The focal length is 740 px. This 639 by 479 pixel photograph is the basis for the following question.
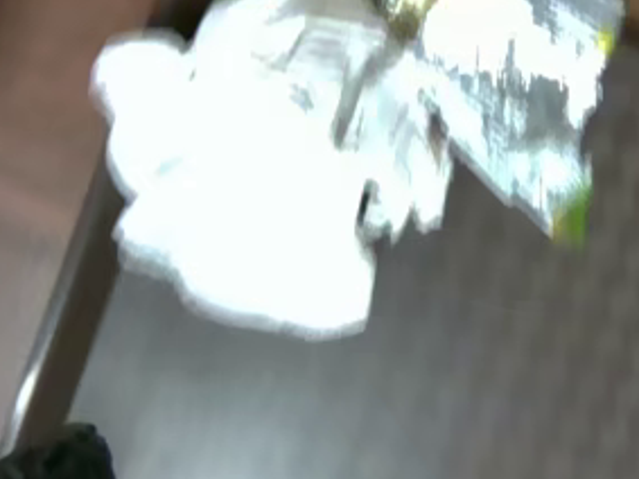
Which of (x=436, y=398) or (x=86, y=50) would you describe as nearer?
(x=86, y=50)

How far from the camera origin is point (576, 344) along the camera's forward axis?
0.924 ft

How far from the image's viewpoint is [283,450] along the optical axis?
0.284 metres

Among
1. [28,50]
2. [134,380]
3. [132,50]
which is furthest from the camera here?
[134,380]

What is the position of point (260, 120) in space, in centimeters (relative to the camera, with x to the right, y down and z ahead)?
(-1.7, -3.7, 23.2)

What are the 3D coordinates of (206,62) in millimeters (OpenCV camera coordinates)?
(-33, -53, 225)

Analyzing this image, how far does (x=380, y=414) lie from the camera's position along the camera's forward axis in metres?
0.284

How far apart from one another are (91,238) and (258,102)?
8.0 cm

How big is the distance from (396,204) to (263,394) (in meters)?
0.089

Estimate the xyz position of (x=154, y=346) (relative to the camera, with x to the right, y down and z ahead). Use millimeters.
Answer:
(-56, 37, 274)

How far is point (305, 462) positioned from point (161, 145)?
13.0cm

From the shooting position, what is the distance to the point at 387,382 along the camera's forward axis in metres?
0.281

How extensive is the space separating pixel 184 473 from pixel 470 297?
123 millimetres

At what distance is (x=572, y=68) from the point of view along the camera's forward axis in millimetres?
239

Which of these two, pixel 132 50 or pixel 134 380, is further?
pixel 134 380

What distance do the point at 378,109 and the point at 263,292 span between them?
0.242 feet

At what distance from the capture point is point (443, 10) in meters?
0.229

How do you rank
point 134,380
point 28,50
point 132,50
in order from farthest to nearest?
point 134,380
point 28,50
point 132,50

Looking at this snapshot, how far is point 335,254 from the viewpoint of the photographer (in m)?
0.252

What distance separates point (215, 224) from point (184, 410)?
0.074 m

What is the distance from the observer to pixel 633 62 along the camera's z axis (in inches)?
10.25

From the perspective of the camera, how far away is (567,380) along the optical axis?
284 millimetres

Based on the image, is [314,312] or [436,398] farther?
[436,398]
